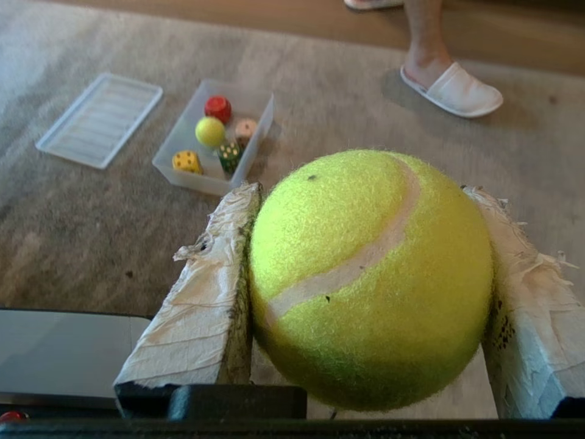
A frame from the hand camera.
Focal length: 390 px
**the depth at pixel <188, 136> (inches)? Tell me briefly.**
38.0 in.

**is there a rug here
True or false?**
true

**Locate the box and estimate the distance from the camera (inches).**
<180, 138>, 38.0 in

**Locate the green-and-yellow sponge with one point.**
This image doesn't seem to have a green-and-yellow sponge in it.

**Tell which is farther away: pixel <5, 19> or pixel <118, 137>. Tell me briefly.**
Pixel <5, 19> is further.

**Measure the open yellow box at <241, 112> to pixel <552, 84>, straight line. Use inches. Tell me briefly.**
I can't see the open yellow box here.

